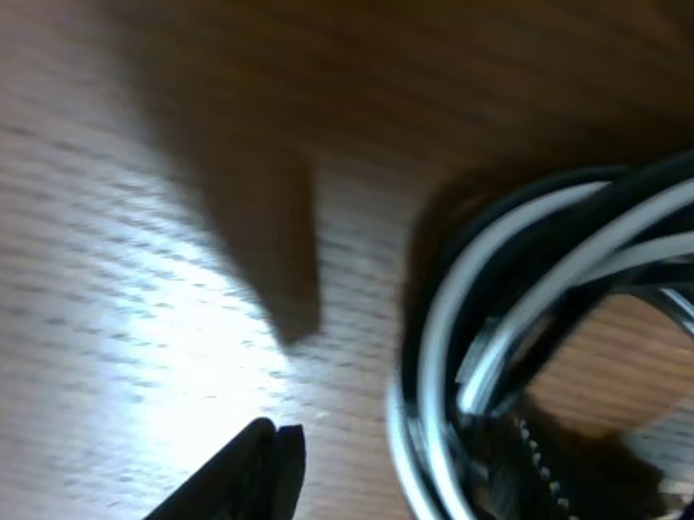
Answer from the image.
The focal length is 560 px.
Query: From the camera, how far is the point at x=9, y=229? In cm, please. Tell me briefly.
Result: 9.4 centimeters, roughly.
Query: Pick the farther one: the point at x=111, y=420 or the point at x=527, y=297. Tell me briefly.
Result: Probably the point at x=111, y=420.
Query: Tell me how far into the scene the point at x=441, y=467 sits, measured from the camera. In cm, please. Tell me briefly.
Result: Estimated at 9.4 centimeters.
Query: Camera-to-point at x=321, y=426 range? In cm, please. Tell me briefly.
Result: Its depth is about 11.9 centimeters.
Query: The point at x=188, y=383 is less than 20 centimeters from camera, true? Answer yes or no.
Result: Yes
